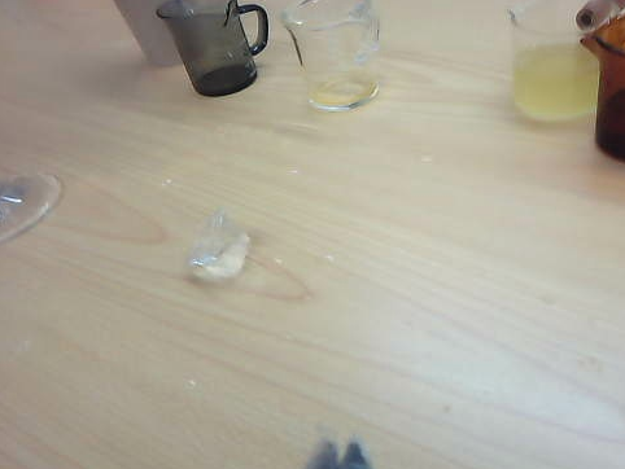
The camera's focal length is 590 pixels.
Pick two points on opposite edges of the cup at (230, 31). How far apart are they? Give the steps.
Physical size ≈ 7.7 cm
Edge pixels: (180, 57), (267, 13)
Apparent size = sqrt((267 - 180)^2 + (57 - 13)^2) = 97 px
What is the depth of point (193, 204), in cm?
34.3
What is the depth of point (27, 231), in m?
0.345
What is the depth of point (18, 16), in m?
0.680
